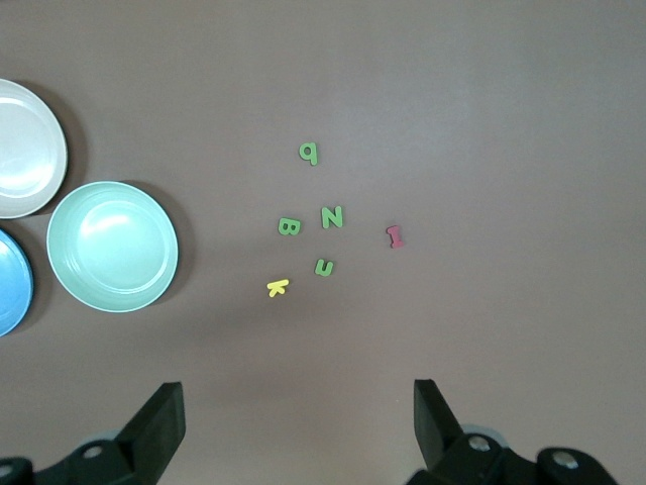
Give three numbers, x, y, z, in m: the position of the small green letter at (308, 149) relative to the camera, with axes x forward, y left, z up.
[0.571, 0.024, 0.139]
